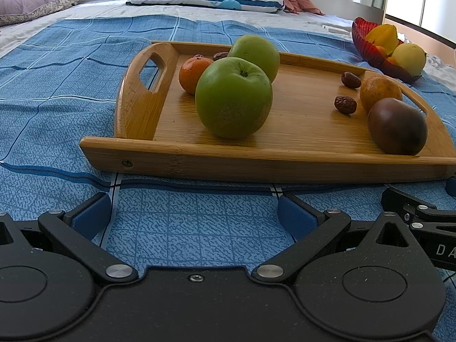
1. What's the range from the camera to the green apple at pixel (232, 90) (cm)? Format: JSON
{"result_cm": 16}
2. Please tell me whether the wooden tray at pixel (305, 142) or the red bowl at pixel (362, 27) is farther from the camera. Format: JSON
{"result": "red bowl"}
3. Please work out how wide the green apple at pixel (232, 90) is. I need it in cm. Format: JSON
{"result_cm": 5}
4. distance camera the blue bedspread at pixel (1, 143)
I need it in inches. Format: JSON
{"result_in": 7}
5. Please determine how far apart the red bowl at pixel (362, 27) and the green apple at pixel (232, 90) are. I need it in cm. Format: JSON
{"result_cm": 56}
